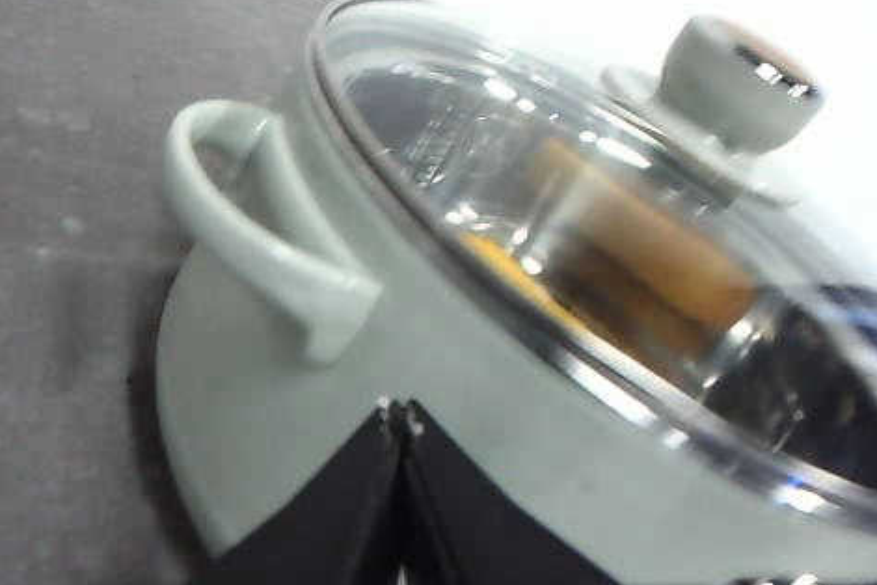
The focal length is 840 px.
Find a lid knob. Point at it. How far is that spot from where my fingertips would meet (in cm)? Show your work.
Where the fingertips would meet: pixel (399, 429), depth ≈ 13.3 cm
Lid knob: pixel (743, 90), depth ≈ 23.2 cm
Forward = object depth − fingertip depth = 23.2 − 13.3 = 9.9 cm
Right of the fingertips ≈ 9.4 cm
Down from the fingertips ≈ -7.3 cm
Total distance = √(forward² + right² + down²) = √(9.9² + 9.4² + (-7.3)²) = 15.5 cm
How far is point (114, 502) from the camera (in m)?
0.257
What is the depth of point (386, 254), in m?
0.186
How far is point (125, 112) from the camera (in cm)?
44.1
